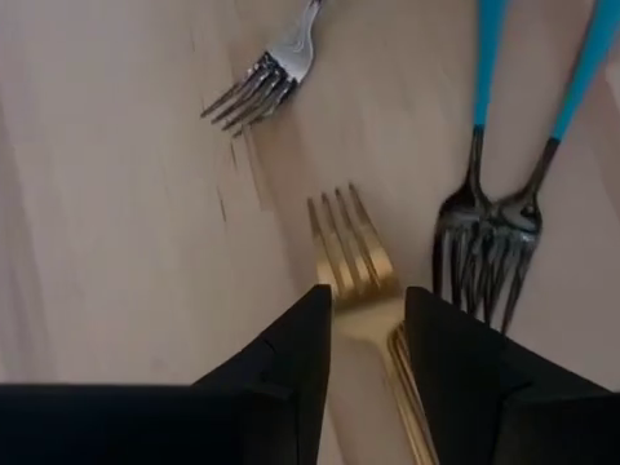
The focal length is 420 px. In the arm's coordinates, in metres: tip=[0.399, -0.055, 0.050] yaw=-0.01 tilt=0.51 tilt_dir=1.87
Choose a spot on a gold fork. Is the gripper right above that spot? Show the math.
Gold fork: at (354, 246)
Spot straight below the gripper: (385, 305)
Error right in the picture ≈ -0.011 m
Error up in the picture ≈ 0.022 m
Picture right, in the arm's axes = (cos(yaw), sin(yaw)) = (cos(-0.01), sin(-0.01)) = (1.000, -0.010)
Picture up, in the arm's axes = (-sin(yaw), cos(yaw)) = (0.010, 1.000)
Move = error right · picture right + error up · picture up = -0.011 · (1.000, -0.010) + 0.022 · (0.010, 1.000) = (-0.011, 0.022) m
Target = tip + move = (0.399, -0.055) + (-0.011, 0.022) = (0.388, -0.033) m
Length of the move = √((-0.011)² + 0.022²) = 0.025 m
Lined up (within 0.02 m)? 0.025 ≥ 0.02, so no
